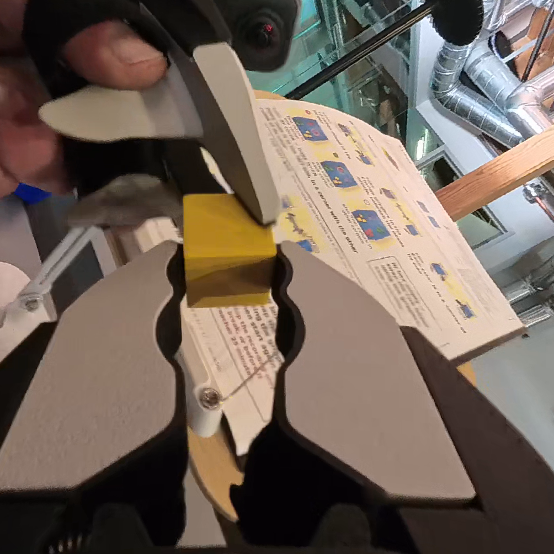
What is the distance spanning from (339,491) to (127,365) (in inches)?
1.66

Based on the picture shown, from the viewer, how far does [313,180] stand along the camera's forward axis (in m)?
0.394

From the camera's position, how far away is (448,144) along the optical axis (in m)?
4.197

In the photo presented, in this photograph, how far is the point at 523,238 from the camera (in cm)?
388.4

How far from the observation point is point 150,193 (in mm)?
163

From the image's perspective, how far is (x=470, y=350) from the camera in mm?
374

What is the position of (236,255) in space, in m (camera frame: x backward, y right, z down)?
(-0.118, -0.011, -0.006)

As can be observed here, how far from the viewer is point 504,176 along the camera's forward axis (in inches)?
105.82

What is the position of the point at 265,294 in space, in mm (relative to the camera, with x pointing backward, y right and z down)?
(-133, -4, 5)

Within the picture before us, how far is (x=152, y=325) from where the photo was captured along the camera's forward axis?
91 millimetres

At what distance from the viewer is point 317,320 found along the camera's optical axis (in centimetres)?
9.7

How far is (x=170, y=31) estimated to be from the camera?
13.1 cm

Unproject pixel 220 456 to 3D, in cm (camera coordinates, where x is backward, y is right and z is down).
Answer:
(-23.9, -3.2, 9.7)
